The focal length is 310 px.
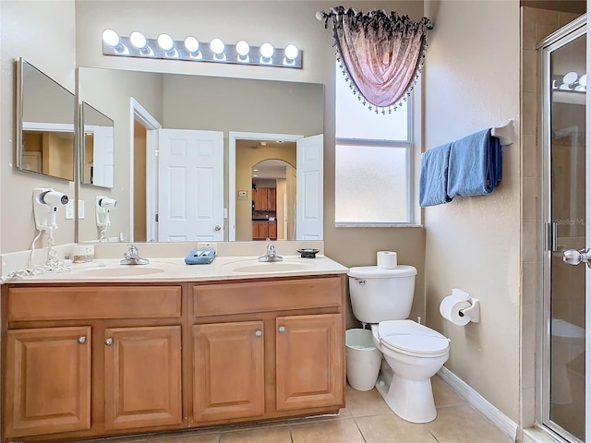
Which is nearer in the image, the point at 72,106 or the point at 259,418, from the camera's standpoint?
the point at 259,418

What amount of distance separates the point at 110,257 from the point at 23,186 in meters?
0.64

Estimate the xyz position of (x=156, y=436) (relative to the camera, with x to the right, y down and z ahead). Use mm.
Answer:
(-706, 1091, 1565)

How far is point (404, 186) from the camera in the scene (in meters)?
2.40

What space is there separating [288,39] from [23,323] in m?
2.22

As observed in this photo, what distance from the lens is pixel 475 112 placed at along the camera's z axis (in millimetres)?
1783

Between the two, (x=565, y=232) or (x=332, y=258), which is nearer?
(x=565, y=232)

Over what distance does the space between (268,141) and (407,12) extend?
1414 millimetres

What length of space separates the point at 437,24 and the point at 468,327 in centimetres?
202

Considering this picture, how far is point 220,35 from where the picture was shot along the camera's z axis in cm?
208

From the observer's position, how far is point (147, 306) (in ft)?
4.76

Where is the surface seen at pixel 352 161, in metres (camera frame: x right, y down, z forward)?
(0.43, -0.45, 2.31)

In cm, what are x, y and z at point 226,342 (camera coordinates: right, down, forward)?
(-34, 59, 150)

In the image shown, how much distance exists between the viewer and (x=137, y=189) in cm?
201

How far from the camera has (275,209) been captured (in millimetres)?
2102

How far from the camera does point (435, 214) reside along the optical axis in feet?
7.16

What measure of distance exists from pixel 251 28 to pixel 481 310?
2.31m

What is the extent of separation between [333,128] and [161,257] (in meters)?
1.47

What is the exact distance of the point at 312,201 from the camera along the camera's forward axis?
2.15 meters

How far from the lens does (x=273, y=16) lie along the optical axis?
6.97 ft

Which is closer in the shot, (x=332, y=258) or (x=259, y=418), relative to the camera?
(x=259, y=418)
